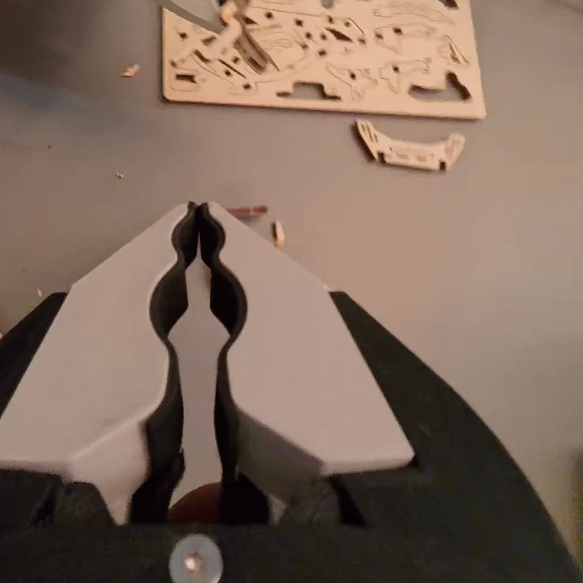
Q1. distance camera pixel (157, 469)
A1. 8 centimetres

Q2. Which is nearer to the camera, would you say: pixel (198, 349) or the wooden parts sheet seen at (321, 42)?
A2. Pixel (198, 349)

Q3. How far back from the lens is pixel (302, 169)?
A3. 22 centimetres

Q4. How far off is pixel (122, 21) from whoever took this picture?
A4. 19 centimetres

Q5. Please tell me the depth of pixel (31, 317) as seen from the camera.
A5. 8 centimetres

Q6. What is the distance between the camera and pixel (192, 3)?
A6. 13 centimetres

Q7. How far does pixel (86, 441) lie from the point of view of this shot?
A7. 6 centimetres

